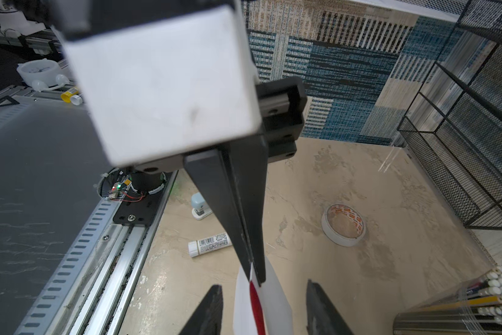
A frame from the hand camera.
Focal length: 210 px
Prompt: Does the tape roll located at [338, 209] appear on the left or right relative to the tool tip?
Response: Right

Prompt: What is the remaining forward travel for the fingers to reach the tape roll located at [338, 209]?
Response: 33.9 centimetres

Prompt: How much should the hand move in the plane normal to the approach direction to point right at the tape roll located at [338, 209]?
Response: 17.6 centimetres right / 18.5 centimetres down

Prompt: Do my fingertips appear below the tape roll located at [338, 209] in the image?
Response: Yes

